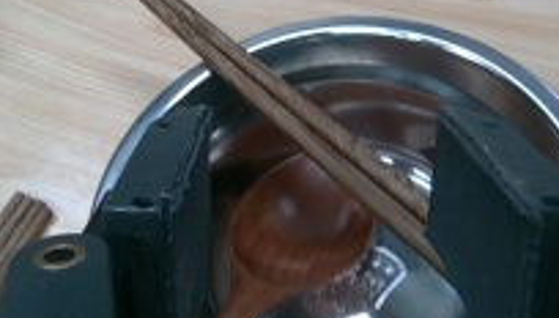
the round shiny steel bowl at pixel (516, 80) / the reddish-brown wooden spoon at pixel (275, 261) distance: 85 mm
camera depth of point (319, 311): 189 mm
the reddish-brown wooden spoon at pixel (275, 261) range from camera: 170 mm
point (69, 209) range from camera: 227 mm
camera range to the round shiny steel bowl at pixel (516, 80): 168 mm
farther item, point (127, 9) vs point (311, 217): Point (127, 9)
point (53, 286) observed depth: 64 mm
